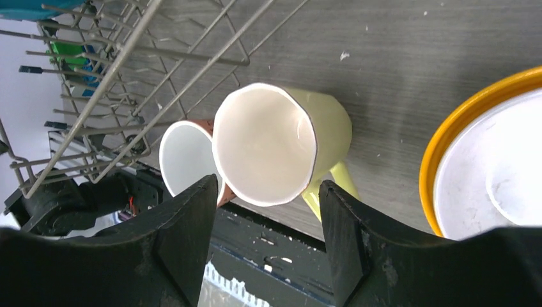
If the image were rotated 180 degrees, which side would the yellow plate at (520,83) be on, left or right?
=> left
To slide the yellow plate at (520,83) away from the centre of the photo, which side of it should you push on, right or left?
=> left
